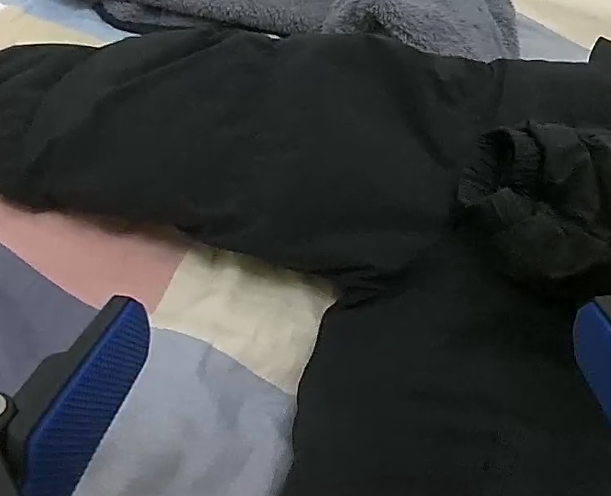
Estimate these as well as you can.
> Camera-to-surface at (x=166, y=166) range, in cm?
28.6
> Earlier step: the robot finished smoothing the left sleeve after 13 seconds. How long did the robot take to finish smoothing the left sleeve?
It took 13 seconds to finish smoothing the left sleeve.
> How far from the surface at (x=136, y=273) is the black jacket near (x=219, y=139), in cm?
9.5
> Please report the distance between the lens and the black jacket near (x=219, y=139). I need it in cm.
29.7
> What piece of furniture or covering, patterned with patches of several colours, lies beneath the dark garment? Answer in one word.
Bedding
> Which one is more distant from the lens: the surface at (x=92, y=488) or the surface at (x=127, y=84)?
surface at (x=127, y=84)
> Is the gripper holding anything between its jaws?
No, the blue-padded jaws are open and nothing is gripped between them.
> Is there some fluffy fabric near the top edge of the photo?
Yes, there is.
